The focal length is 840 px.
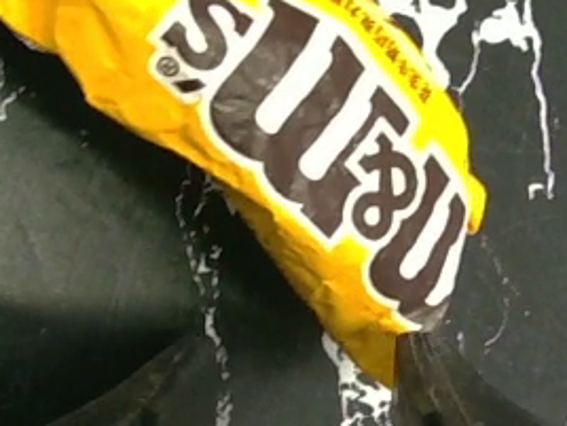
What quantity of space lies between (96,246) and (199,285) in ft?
0.070

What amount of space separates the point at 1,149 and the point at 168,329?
0.138ft

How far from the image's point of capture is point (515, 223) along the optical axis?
21.4 centimetres

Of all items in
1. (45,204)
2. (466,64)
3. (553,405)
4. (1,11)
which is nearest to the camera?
(1,11)

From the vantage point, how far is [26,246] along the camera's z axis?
5.30 inches

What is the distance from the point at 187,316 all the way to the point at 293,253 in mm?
35

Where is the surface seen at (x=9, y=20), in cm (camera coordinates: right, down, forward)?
(-3.6, -2.6, 11.6)

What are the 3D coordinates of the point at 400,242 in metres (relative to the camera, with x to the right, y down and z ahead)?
(0.018, 0.005, 0.128)

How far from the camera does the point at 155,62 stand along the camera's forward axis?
0.109m

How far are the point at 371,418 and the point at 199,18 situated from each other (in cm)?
10.5

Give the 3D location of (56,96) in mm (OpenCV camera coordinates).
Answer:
(-36, -19, 138)

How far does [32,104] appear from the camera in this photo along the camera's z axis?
0.135m

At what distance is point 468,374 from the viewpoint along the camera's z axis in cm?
11.6

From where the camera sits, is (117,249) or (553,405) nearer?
(117,249)

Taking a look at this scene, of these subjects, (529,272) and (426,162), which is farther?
(529,272)

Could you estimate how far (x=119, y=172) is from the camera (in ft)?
0.474

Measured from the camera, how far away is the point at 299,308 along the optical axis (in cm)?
16.9

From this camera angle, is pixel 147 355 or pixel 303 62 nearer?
pixel 303 62

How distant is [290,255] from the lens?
0.127 meters

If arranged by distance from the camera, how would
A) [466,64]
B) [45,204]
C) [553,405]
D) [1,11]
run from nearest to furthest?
1. [1,11]
2. [45,204]
3. [466,64]
4. [553,405]

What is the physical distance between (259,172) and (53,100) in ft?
0.138

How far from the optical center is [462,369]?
11.7cm
